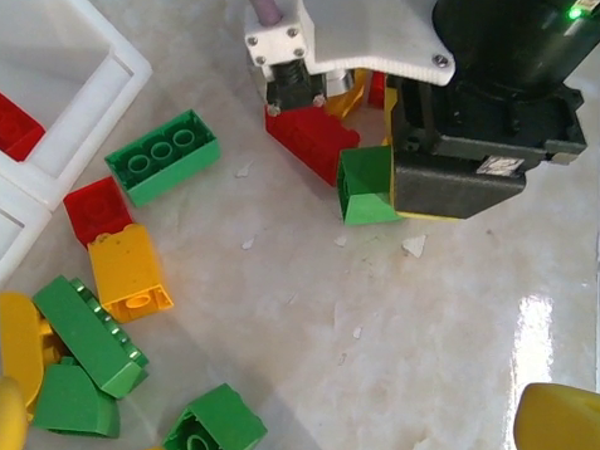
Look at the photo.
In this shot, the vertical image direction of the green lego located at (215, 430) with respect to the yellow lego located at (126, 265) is down.
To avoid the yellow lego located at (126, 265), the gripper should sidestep right.
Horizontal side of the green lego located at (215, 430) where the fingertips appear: right
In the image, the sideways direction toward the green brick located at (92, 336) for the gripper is left.
